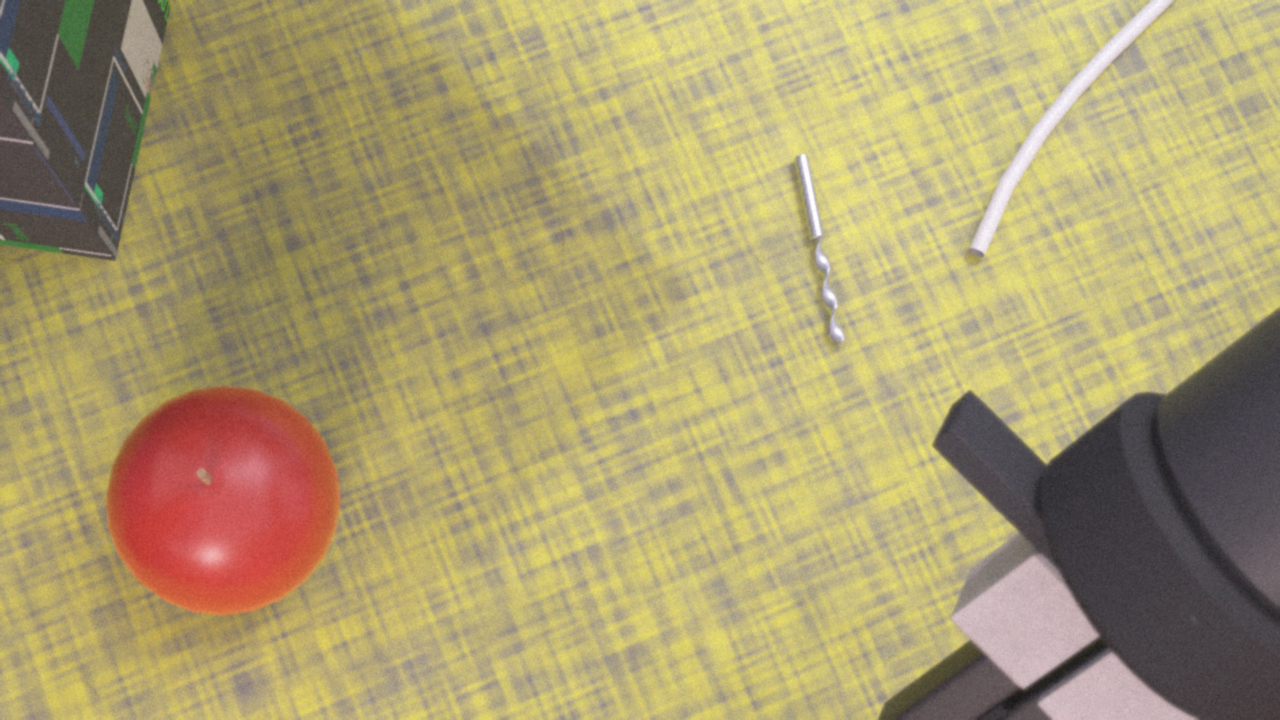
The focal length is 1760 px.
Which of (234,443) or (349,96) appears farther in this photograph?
(349,96)

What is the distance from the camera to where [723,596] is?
0.54m

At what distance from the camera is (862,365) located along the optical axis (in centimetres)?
56.4

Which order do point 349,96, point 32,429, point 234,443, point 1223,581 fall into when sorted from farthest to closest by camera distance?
point 349,96
point 32,429
point 234,443
point 1223,581

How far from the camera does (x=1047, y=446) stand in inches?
22.11

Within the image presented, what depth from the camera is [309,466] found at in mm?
493

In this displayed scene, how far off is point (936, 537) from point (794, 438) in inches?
2.13

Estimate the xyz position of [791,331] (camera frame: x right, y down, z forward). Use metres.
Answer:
(0.049, -0.009, 0.565)

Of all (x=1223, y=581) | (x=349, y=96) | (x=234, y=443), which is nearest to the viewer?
(x=1223, y=581)

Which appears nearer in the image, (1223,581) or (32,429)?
(1223,581)

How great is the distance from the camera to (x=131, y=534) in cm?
48.3

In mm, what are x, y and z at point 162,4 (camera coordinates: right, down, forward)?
(-154, -114, 566)

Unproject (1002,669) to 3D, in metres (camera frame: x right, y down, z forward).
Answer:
(0.073, 0.063, 0.356)

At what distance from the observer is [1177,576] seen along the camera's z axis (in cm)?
31.0

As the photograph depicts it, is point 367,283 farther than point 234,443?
Yes

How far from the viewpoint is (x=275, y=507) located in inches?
19.00

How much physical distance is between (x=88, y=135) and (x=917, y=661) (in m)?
0.29

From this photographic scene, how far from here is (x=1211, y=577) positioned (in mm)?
309

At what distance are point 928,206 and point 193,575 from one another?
0.861 ft

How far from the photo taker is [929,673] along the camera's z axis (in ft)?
1.24

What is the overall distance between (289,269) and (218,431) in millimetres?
88

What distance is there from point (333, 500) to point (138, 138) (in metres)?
0.14

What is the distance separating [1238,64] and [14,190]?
0.40 metres
